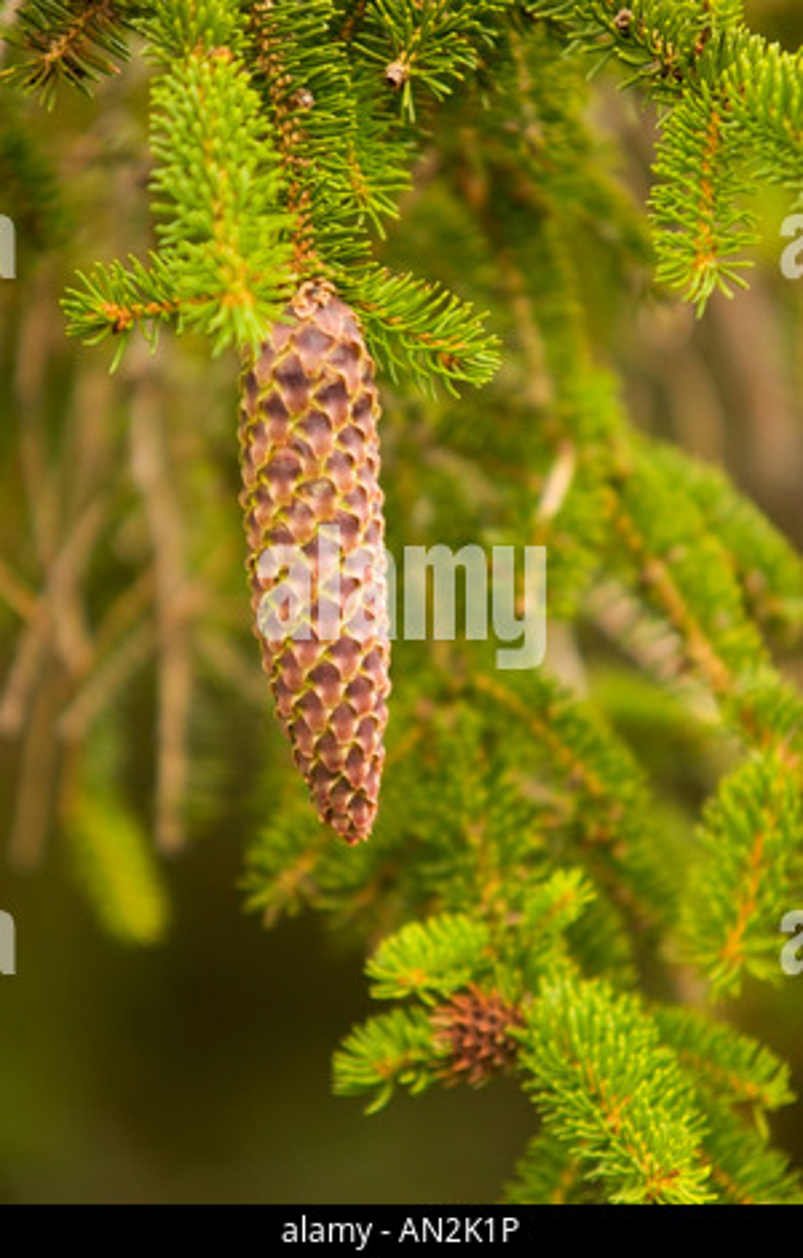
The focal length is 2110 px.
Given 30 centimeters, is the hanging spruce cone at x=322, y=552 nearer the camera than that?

No.

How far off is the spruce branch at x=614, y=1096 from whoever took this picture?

50.5 centimeters.

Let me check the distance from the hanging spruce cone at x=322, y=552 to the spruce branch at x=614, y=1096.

14.9 centimeters.

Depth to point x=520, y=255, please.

65.3 centimeters.

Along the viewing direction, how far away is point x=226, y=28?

45.3 centimeters.

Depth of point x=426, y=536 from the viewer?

65.4 centimeters.

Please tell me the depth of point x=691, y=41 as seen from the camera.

47.1 centimeters.

